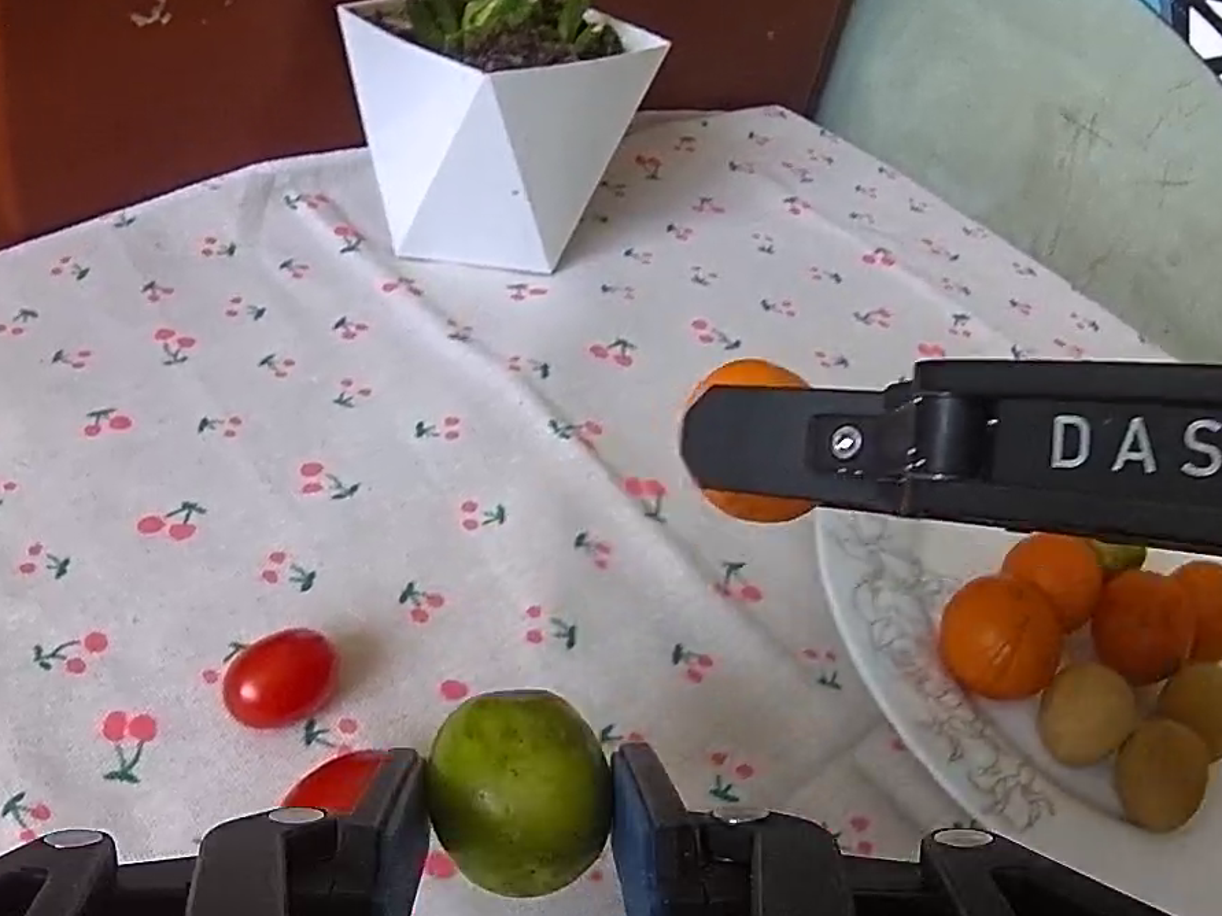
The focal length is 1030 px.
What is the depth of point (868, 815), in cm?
22.1
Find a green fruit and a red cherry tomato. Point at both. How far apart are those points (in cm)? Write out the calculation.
Green fruit: pixel (521, 793), depth ≈ 13.4 cm
Red cherry tomato: pixel (277, 682), depth ≈ 20.7 cm
Offset in the image plane ≈ 5.1 cm
Depth offset = 20.7 - 13.4 = 7.3 cm
Distance = √(offset in the image plane² + depth offset²) = √(5.1² + 7.3²) = 8.9 cm
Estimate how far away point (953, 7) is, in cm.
45.5
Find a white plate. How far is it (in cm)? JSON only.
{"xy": [1214, 874], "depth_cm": 20.7}
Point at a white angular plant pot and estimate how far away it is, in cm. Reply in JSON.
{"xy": [491, 169], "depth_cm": 31.6}
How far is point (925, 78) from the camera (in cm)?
48.8
